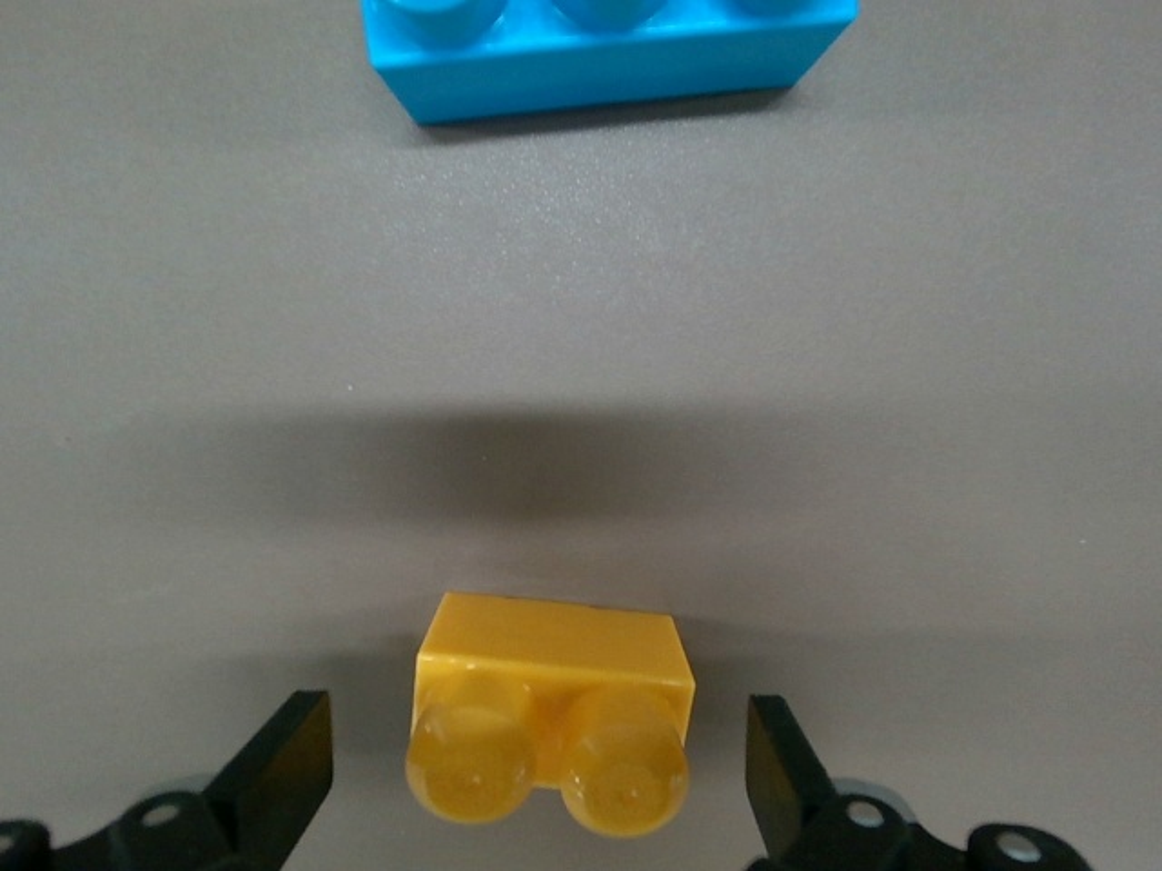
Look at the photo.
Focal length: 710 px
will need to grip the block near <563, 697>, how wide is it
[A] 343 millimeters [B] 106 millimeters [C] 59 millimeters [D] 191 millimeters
C
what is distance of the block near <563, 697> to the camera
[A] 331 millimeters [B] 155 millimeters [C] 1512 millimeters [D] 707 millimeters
B
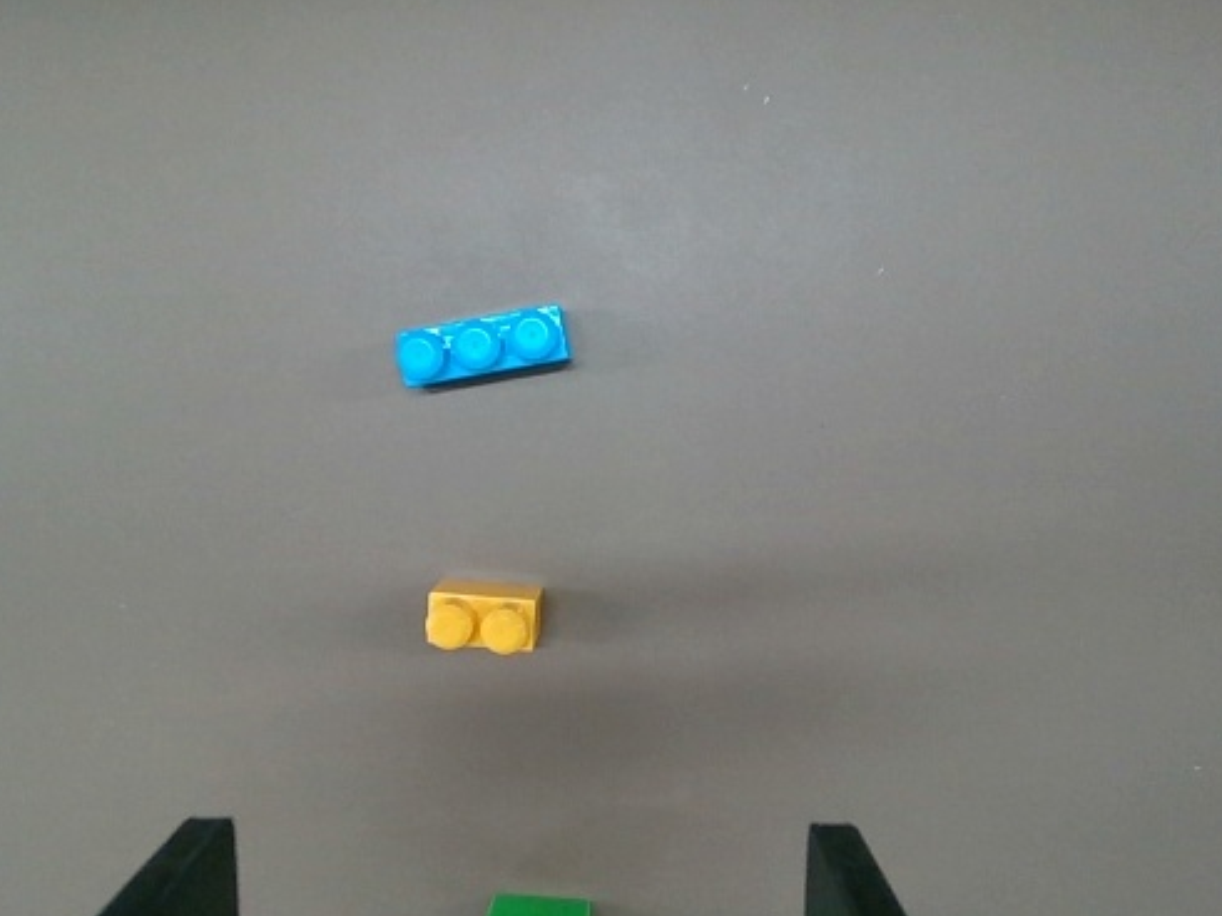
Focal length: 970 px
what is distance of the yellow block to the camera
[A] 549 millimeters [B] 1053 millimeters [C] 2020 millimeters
A
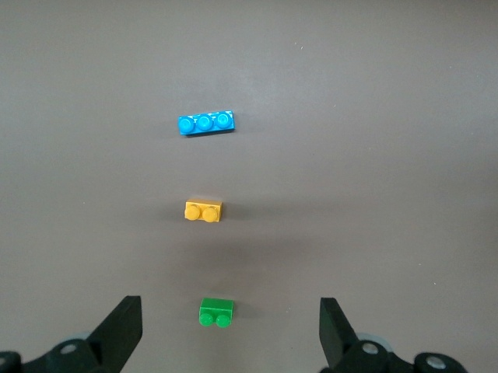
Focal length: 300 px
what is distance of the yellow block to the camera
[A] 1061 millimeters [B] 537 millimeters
B
